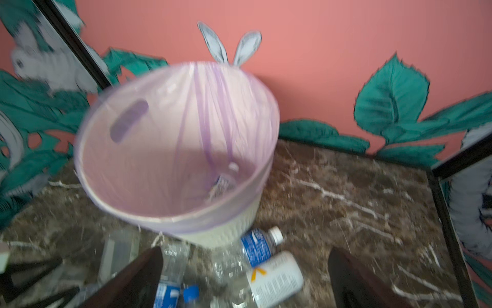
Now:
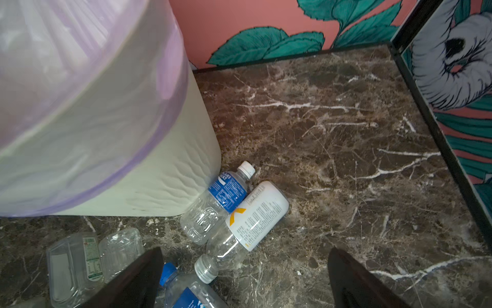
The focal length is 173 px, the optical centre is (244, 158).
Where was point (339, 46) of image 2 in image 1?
[381, 155]
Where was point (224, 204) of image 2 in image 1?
[250, 258]
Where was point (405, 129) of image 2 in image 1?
[429, 259]
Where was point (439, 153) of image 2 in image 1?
[460, 298]
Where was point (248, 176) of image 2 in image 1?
[276, 242]
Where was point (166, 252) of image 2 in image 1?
[188, 276]
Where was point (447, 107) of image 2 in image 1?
[477, 253]
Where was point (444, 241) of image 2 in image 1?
out of view
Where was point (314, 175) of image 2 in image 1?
hidden
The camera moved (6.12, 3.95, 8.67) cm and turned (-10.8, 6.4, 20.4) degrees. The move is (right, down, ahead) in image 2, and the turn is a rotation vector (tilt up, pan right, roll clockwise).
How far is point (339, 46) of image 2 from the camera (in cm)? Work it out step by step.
Same point in image 1: (381, 155)
Lens distortion: small, but non-square pixels can throw off triangulation
Depth by eye ≈ 49.7 cm
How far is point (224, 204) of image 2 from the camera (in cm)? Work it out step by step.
Same point in image 1: (250, 258)
Lens distortion: small, but non-square pixels can throw off triangulation
Depth by eye ≈ 30.5 cm
